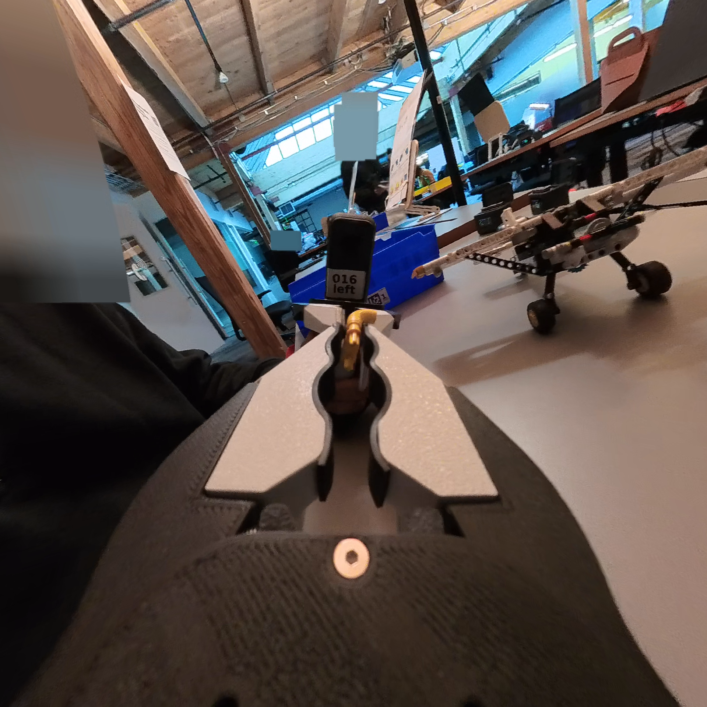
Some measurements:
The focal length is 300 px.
Figure out whether the surface at (426, 493) or the surface at (704, 352) is nearer the camera.
Answer: The surface at (426, 493).
Which one is closer to the lens, the surface at (661, 127) or the surface at (681, 565), in this image?
Answer: The surface at (681, 565).
Which has the larger distance to the camera, the surface at (560, 642) or the surface at (412, 56)?
Answer: The surface at (412, 56).
From the camera, how far is the surface at (535, 98)? In millimetres, please.
Answer: 4860 millimeters.
